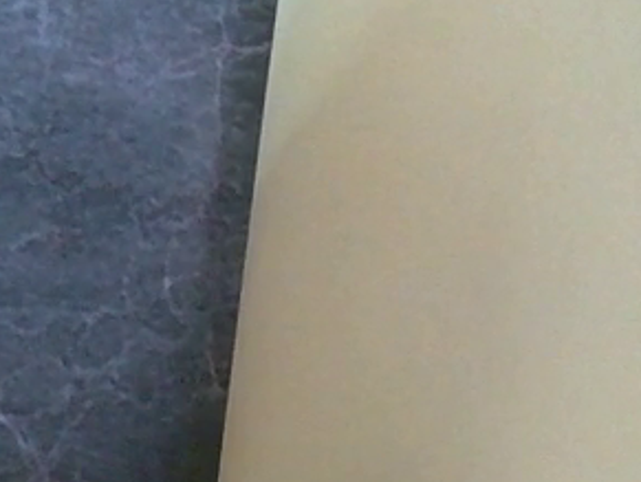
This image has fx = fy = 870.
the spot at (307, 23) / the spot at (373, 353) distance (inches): 1.4
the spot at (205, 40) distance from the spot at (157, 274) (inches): 0.9
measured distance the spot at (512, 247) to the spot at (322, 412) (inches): 1.1
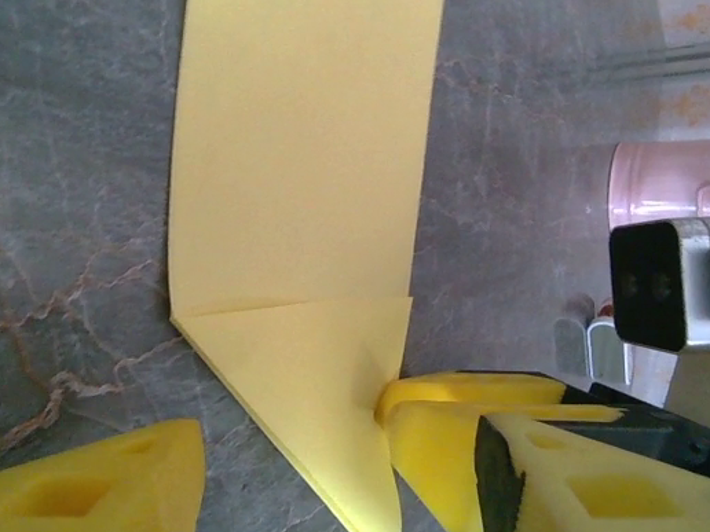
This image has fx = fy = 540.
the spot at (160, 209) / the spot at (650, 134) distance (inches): 25.6
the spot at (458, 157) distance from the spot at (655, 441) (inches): 4.9
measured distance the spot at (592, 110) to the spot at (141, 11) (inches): 14.5
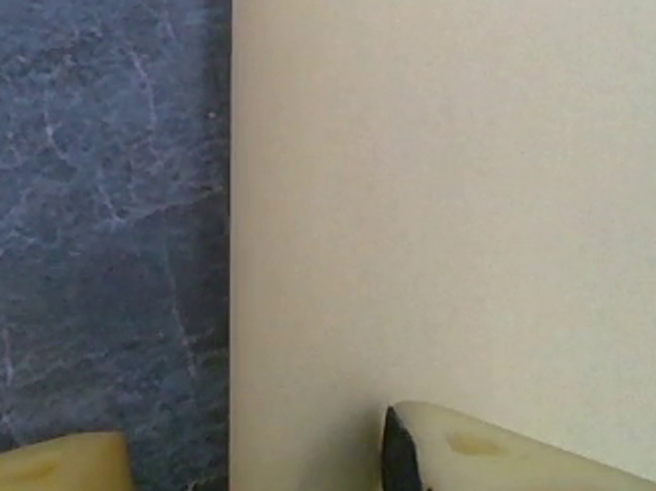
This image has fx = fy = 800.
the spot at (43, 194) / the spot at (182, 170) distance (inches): 0.6
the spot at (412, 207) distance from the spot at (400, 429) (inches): 1.0
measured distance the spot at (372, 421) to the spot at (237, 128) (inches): 1.6
